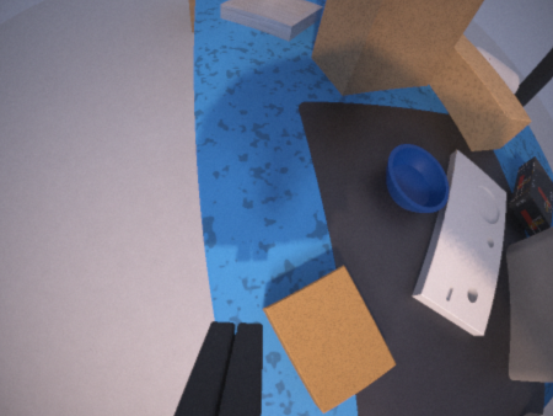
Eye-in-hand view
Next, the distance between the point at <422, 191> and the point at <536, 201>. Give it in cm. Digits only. 14.7
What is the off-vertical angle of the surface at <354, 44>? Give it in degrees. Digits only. 0
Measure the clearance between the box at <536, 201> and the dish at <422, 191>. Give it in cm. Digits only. 11.5
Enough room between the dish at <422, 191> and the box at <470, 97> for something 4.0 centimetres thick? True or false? true
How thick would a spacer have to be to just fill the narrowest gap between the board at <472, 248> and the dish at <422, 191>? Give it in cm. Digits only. 0.8
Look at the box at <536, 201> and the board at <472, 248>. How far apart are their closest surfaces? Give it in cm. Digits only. 1.7
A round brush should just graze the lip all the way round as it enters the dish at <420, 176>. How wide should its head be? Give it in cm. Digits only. 4.9
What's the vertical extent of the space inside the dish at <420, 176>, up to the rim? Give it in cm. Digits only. 1.5
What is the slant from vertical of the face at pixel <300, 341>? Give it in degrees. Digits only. 90
